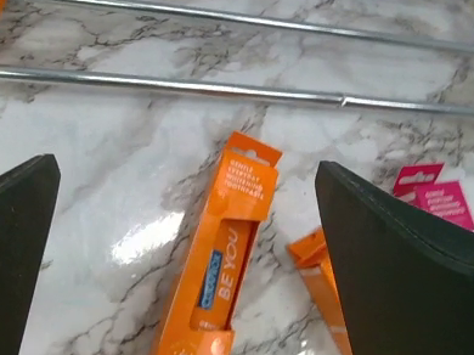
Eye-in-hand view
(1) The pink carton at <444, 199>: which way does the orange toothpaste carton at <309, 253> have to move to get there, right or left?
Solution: right
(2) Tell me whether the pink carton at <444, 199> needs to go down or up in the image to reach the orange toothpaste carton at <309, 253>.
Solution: down
